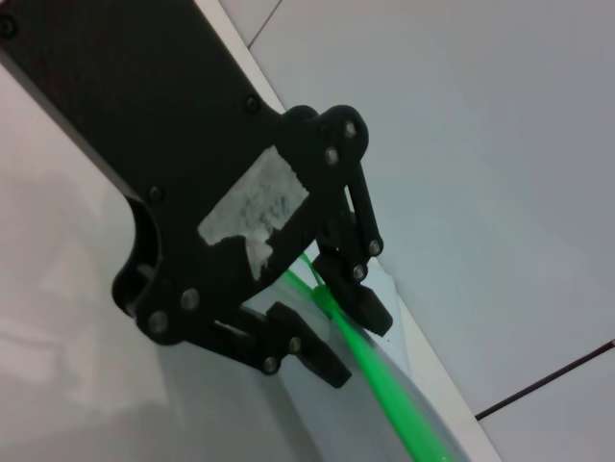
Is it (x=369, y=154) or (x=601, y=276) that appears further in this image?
(x=369, y=154)

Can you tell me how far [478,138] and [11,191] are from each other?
0.996 ft

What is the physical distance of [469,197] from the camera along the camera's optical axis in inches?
16.91

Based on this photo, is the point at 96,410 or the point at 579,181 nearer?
the point at 96,410

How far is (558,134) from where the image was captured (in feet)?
1.26

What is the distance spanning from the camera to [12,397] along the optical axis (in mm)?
243

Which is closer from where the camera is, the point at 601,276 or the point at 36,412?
the point at 36,412

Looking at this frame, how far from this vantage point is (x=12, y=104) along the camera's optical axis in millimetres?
335

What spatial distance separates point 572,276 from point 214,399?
24.2 centimetres

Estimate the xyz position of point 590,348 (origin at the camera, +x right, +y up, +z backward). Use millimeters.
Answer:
(178, -75, -379)

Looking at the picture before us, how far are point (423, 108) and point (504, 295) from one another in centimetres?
15.4

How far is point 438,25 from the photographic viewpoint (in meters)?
0.44

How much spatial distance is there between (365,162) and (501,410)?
0.721 feet

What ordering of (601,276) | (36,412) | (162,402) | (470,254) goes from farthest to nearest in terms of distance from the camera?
(470,254), (601,276), (162,402), (36,412)

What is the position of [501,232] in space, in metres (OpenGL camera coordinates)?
(0.133, 0.000, -0.415)

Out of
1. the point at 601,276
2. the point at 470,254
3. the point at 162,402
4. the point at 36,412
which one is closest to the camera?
the point at 36,412

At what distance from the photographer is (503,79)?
1.342 ft

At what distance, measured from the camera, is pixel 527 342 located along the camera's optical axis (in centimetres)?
40.6

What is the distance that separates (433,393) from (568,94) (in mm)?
223

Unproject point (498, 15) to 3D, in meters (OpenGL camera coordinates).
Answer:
(0.129, 0.151, -0.410)

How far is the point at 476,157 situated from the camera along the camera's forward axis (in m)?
0.42

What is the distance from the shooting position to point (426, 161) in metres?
0.45
